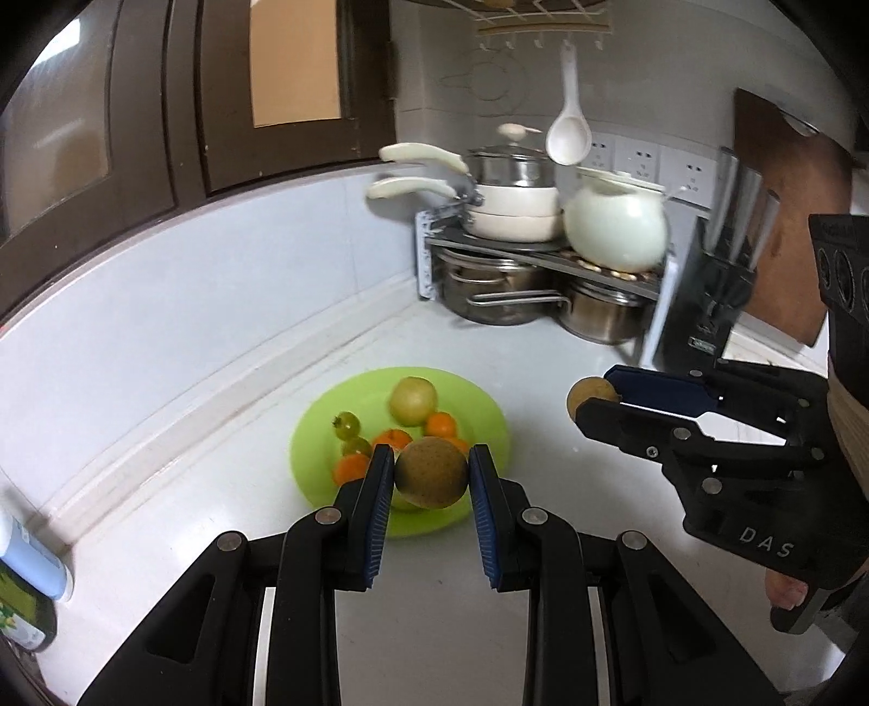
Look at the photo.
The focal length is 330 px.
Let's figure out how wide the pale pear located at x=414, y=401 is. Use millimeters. roughly 50mm
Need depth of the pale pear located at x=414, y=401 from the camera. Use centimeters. roughly 33.1cm
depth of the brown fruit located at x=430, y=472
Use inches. roughly 4.3in
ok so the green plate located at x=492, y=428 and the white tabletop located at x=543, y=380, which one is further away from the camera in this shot the white tabletop
